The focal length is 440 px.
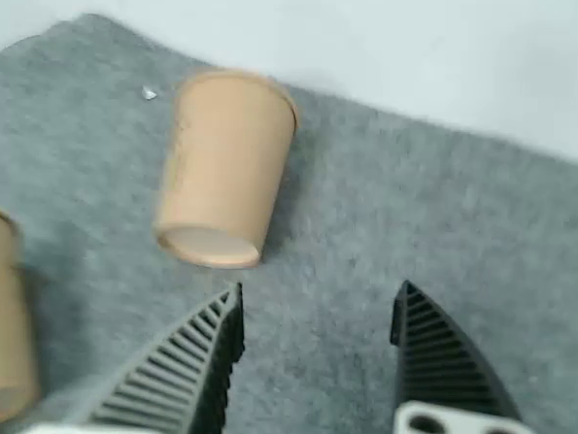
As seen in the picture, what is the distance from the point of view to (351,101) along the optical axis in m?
0.301

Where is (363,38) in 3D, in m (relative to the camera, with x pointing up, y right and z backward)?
(0.115, 0.048, -0.287)

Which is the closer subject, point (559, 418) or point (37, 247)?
point (559, 418)

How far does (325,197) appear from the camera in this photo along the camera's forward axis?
26.1 cm

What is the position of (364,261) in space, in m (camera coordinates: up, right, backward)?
(-0.024, 0.041, -0.236)

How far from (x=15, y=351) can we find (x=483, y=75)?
0.959 feet

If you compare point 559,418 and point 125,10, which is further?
point 125,10

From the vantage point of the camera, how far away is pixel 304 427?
0.623 feet

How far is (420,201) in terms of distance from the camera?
26.0 cm

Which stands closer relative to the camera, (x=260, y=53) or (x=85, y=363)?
(x=85, y=363)

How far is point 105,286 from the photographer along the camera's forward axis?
0.749 feet

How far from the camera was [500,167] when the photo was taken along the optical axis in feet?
0.890

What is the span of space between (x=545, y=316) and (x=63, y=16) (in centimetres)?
39.6

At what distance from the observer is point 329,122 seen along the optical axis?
0.292 meters

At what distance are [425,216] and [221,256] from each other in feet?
0.392

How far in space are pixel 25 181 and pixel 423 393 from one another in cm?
26.8

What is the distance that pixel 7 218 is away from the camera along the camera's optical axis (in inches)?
8.52

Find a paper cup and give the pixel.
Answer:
(225, 169)
